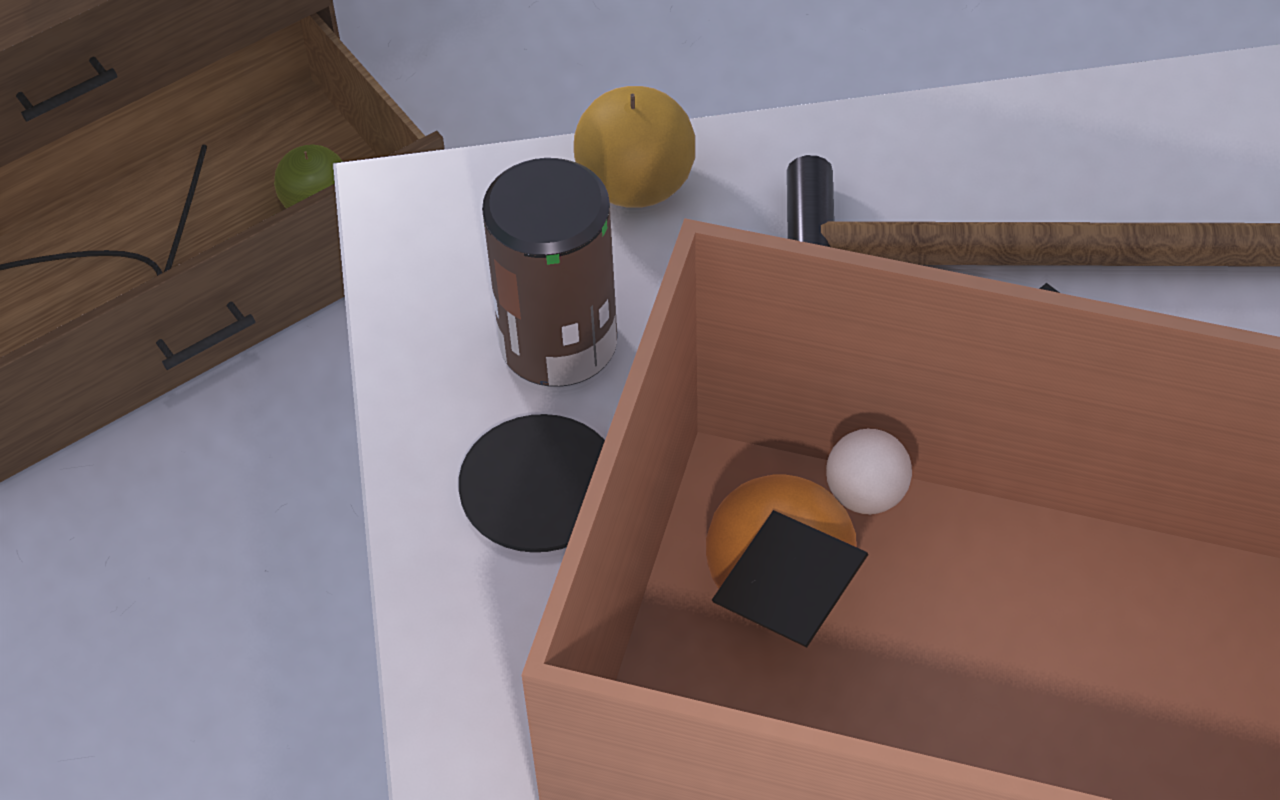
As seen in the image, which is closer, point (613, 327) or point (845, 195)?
point (613, 327)

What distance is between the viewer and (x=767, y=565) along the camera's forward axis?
109.0 centimetres

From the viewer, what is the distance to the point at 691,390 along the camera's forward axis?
1.181 m

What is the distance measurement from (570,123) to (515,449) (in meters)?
1.409

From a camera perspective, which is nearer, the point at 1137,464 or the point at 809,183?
the point at 1137,464

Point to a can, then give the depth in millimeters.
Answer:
(551,270), 1167 millimeters

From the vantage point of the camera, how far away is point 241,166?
8.383 feet

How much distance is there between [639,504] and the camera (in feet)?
3.615

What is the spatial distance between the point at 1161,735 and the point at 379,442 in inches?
17.28

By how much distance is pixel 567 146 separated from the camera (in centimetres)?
135.8

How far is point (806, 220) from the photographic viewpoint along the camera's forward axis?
128.5 cm

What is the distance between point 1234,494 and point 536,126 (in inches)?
61.06

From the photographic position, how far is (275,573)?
2.248 metres

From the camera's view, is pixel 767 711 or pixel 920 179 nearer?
pixel 767 711

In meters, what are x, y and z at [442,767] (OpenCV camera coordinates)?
(-0.097, 0.181, 1.119)

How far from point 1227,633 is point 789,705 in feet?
0.740

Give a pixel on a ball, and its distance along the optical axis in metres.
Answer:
(869, 471), 1.118 metres

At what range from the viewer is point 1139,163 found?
1.338 meters

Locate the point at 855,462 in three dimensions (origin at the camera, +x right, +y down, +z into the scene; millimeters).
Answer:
(106, 31, 1120)
